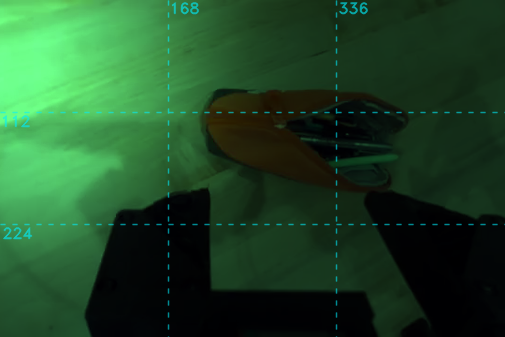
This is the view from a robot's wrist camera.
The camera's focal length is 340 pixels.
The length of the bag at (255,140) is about 23.2 cm.
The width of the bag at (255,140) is 9.4 cm.
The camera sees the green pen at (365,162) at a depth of 40.9 cm.
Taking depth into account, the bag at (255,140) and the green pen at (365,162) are 15.4 cm apart.
